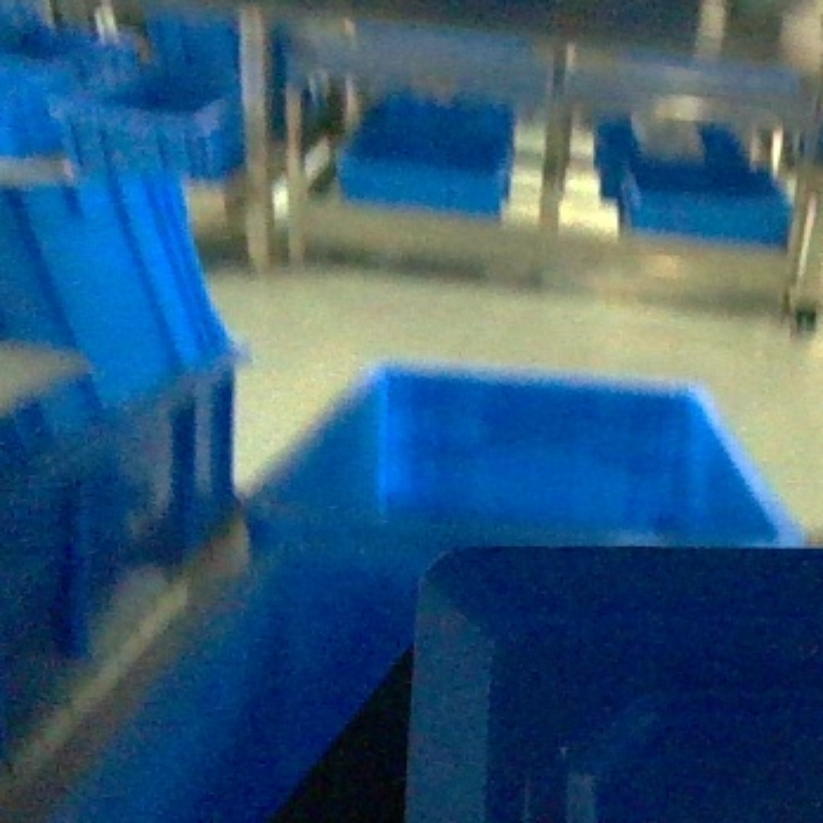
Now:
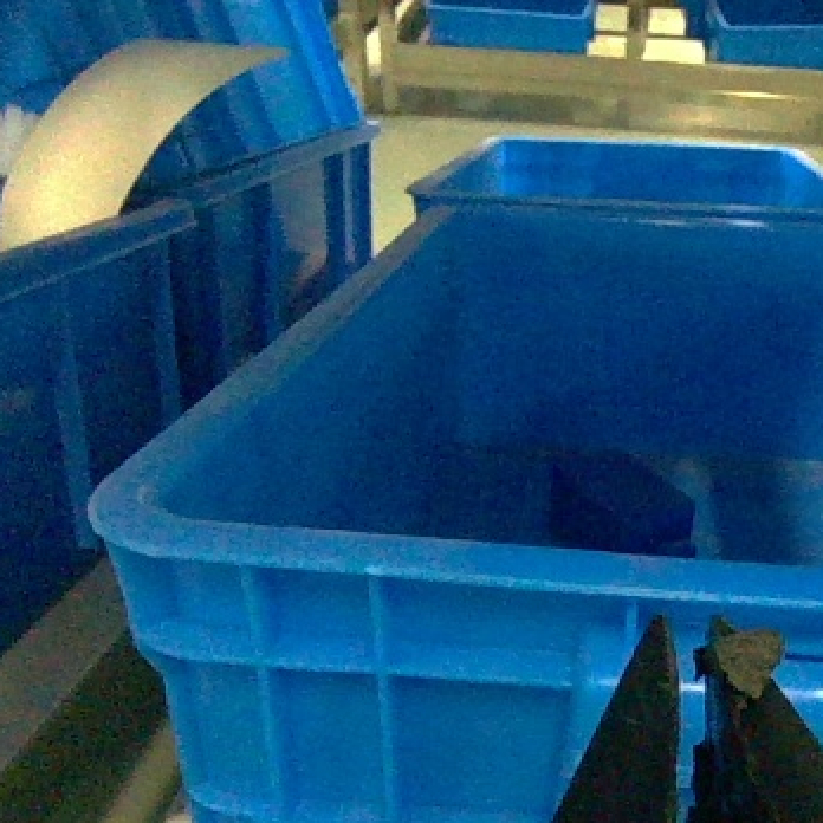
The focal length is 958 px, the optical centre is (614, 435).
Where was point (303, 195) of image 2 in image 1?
[139, 453]
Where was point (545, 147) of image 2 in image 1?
[432, 382]
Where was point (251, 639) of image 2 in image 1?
out of view
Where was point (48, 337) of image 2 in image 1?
out of view
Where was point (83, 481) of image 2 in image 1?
out of view
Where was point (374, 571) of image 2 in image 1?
out of view
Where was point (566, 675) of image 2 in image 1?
out of view
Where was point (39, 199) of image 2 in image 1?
out of view
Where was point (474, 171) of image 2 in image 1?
[341, 429]
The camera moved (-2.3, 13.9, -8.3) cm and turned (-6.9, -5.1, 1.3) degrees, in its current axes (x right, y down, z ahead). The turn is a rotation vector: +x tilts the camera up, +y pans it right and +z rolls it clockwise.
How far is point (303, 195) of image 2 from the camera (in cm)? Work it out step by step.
In image 1: (139, 453)
Lens distortion: small
With the camera's turn undone = (139, 453) rotated by (6.9, 5.1, -1.3) degrees = (239, 348)
Shift in y = 348 - 195 = 153 px
Pixels from centre = 348 - 435 = -87 px
Depth = (focal length × move down - pixels from centre × move ahead) / shift = (958 × 13.9 - (-87) × (-8.3)) / 153 = (13316.2 - 722.1) / 153 = 12594.1 / 153 = 82.3 cm
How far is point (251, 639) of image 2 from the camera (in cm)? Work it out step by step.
In image 1: out of view, so can't triangulate
Depth by eye ≈ 20.2 cm
